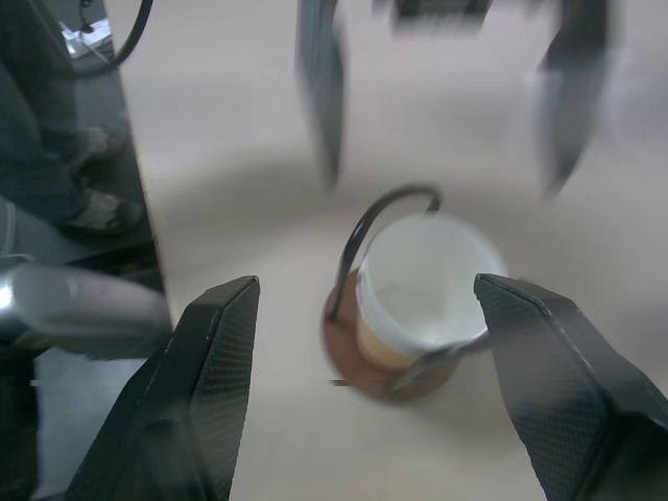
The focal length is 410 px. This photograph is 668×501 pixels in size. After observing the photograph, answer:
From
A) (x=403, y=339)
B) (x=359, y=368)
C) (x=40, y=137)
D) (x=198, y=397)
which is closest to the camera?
(x=198, y=397)

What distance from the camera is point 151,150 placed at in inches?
14.71

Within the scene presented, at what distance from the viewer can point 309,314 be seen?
31.0 centimetres

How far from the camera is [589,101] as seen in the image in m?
0.134

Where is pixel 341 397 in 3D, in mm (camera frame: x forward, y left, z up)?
(287, -9, -103)

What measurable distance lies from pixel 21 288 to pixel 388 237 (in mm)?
336

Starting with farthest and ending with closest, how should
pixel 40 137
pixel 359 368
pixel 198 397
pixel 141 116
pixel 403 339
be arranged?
pixel 40 137, pixel 141 116, pixel 359 368, pixel 403 339, pixel 198 397

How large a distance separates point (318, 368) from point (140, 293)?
302mm

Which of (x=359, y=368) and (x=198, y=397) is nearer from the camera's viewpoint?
(x=198, y=397)

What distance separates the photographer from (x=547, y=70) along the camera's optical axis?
0.139m

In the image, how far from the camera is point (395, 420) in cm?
28.1

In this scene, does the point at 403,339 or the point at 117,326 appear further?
the point at 117,326

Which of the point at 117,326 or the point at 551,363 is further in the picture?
the point at 117,326

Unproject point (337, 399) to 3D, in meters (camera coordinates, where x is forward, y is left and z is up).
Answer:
(0.286, -0.006, -0.104)

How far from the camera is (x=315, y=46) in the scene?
0.136 metres

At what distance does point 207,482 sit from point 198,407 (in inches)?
0.48

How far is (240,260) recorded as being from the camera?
328mm

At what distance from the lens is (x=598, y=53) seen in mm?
130

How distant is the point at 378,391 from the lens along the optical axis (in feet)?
0.949

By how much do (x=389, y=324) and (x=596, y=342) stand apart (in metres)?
0.143

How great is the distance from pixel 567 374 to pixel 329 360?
0.790ft

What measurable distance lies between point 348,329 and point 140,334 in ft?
0.956

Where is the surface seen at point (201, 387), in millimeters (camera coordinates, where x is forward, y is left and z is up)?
(63, 19, -21)
